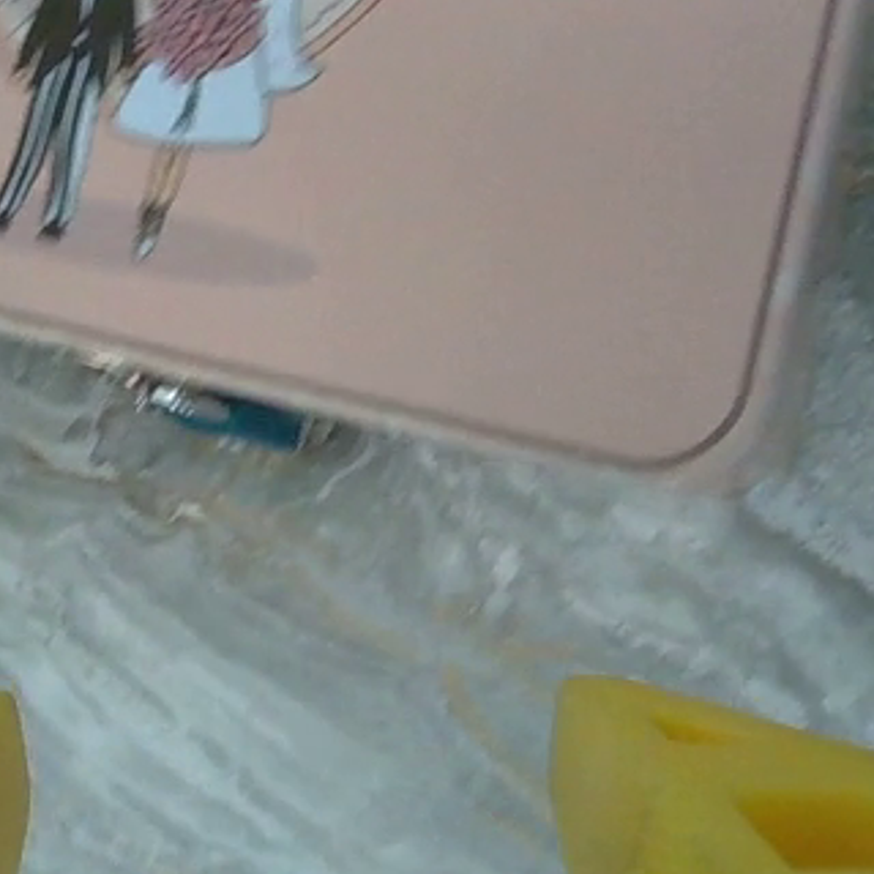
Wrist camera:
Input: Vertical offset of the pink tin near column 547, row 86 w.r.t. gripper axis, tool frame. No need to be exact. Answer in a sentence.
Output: In the gripper frame, the vertical correction needed to align with the pink tin near column 547, row 86 is 34 millimeters up.
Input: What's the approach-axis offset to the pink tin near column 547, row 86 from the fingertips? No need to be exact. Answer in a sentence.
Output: Depth-wise, along the approach, the pink tin near column 547, row 86 lies in front of the fingers by 100 millimeters.
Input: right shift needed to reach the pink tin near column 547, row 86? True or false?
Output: True.
